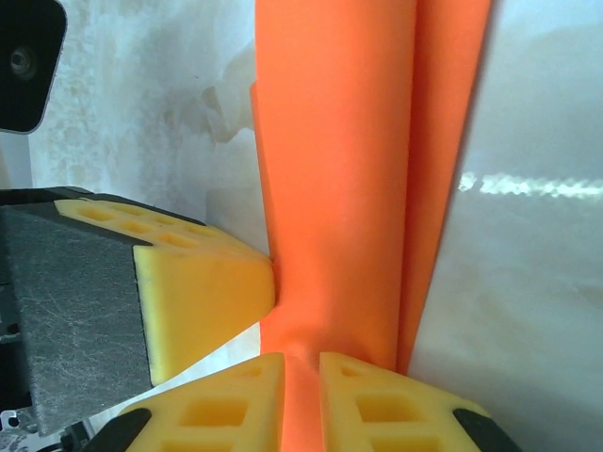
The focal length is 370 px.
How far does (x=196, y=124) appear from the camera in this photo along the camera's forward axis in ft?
0.458

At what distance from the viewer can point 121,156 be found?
20.8 centimetres

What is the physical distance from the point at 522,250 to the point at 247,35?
0.096m

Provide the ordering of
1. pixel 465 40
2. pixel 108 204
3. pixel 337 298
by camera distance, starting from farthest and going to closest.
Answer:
1. pixel 108 204
2. pixel 337 298
3. pixel 465 40

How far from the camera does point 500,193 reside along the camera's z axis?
6.3 centimetres

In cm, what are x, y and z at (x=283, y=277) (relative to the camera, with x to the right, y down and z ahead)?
(-0.5, 1.2, 9.8)

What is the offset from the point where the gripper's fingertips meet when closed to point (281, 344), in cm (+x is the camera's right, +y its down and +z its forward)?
(-0.6, -0.4, 0.7)

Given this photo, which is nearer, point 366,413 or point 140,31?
point 366,413

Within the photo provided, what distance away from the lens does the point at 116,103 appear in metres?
0.206

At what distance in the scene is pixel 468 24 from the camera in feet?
0.206

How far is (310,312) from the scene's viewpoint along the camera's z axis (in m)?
0.091

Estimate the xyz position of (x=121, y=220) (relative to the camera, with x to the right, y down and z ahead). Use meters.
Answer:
(-0.048, -0.002, 0.097)

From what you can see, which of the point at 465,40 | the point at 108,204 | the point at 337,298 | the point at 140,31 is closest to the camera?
the point at 465,40

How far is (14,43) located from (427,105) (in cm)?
10.4

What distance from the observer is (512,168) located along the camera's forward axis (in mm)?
61

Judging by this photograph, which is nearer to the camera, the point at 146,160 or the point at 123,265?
the point at 123,265

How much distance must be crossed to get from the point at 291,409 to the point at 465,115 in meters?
0.084

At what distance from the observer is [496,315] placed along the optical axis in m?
0.066

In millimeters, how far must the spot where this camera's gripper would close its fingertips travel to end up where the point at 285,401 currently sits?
15

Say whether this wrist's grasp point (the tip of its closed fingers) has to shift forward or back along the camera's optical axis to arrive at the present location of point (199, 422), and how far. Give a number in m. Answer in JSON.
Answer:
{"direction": "back", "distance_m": 0.023}

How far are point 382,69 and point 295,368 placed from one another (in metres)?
0.075

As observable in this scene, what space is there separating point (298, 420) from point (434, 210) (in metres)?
0.068

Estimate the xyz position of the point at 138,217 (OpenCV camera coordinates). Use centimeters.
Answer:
(-4.7, -0.3, 10.7)

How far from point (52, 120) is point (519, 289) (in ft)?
1.343

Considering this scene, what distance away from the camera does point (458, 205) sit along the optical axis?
0.069 m

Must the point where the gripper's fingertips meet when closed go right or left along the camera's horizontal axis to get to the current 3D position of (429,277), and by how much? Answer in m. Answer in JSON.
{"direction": "right", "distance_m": 0.025}
